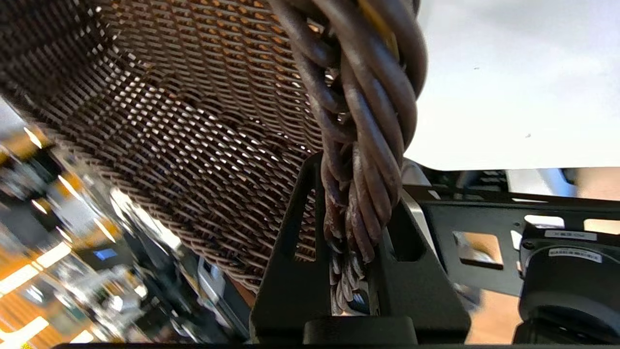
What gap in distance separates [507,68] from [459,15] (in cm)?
7.2

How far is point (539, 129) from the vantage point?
0.325 meters

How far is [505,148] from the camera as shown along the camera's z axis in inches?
13.95

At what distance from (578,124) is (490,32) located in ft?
0.409

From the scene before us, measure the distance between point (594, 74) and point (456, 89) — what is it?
116 millimetres

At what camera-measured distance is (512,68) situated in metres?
0.312

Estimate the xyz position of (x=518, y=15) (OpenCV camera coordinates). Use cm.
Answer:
(19.3, -14.9, 28.8)

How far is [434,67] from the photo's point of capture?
1.167ft

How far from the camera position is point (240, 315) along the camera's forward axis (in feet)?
2.428

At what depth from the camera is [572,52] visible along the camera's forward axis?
280 mm

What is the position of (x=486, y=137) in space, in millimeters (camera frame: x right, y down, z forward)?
(204, -45, 362)

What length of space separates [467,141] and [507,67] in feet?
0.307

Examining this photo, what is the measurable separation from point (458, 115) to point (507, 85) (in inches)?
2.31

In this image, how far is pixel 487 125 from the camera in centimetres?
35.4

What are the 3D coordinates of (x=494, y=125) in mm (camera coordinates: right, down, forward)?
(207, -56, 350)

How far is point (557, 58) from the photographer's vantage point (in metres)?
0.288

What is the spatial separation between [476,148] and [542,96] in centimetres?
8.6

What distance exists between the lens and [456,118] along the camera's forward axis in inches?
14.60
